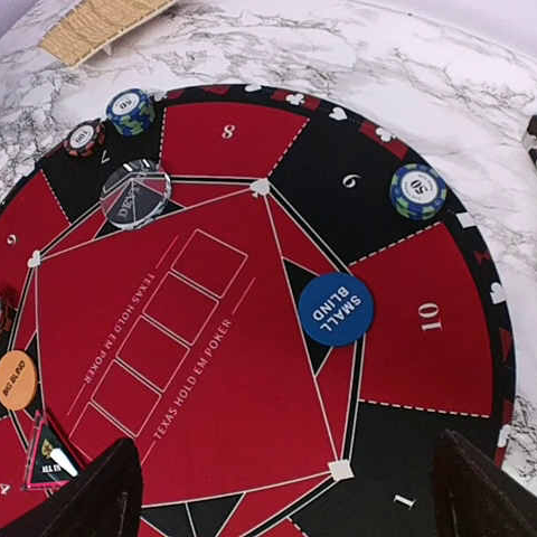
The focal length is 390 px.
**need width of the blue small-blind disc at (336, 308)
[metres]**
0.047

**Tell me the distance from the viewpoint to the blue small-blind disc at (336, 308). [metres]**
0.244

